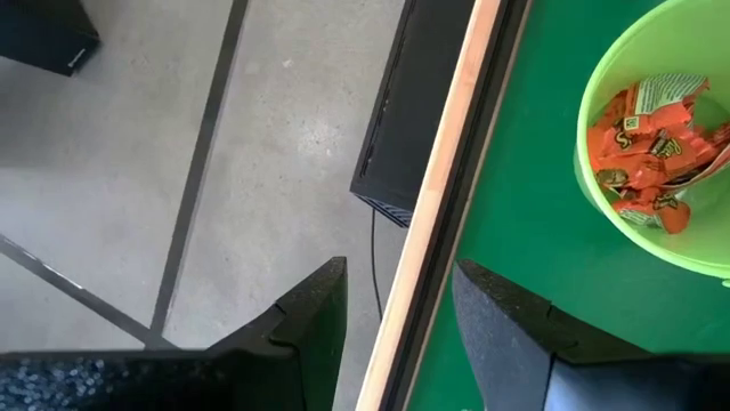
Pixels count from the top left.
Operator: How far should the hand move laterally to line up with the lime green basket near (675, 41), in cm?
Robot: right by 16.7 centimeters
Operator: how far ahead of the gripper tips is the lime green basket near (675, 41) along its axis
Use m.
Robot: 0.136 meters
